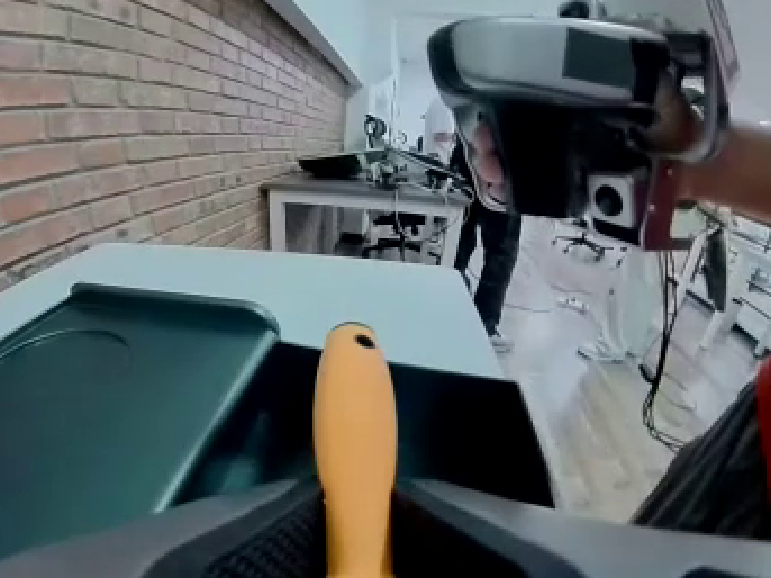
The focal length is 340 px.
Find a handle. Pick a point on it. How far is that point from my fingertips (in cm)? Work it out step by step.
Where the fingertips would meet: pixel (373, 470), depth ≈ 11.0 cm
Handle: pixel (356, 414), depth ≈ 11.1 cm
Forward = object depth - fingertip depth = 11.1 - 11.0 = 0.1 cm
Right of the fingertips ≈ -0.6 cm
Down from the fingertips ≈ -2.0 cm
Total distance = √(forward² + right² + down²) = √(0.1² + (-0.6)² + (-2.0)²) = 2.1 cm
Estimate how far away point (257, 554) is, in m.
0.070
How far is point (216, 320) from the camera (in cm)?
16.6
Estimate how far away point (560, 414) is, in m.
1.237
